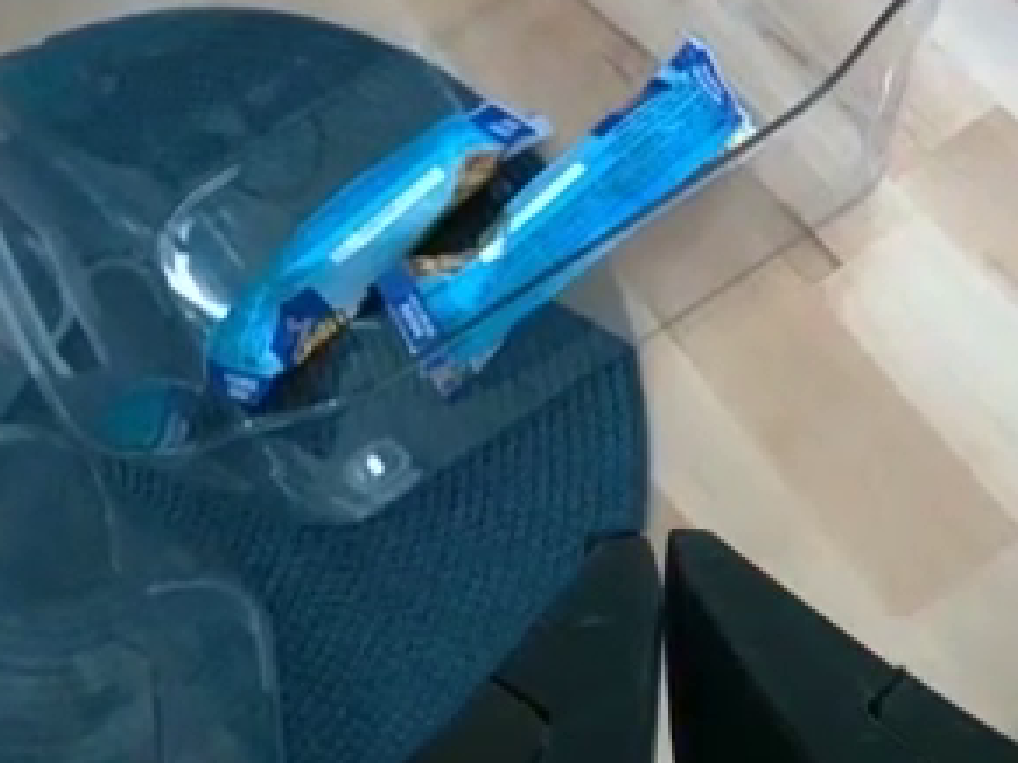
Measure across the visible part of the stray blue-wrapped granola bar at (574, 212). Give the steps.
Actual span ≈ 13.0 cm
Endpoints: (406, 343), (729, 92)
Apparent span = √((729 − 406)² + (343 − 92)²) = 409 px
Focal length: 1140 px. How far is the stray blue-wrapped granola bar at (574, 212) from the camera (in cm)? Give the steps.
Distance = focal length × actual span ÷ apparent span = 1140 × 13.0 ÷ 409 = 36.2 cm
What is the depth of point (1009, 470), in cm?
32.3
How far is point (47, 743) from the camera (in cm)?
34.7
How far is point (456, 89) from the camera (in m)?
0.405
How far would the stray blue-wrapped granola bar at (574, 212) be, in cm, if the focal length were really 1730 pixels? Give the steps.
Distance = focal length × actual span ÷ apparent span = 1730 × 13.0 ÷ 409 = 55.0 cm
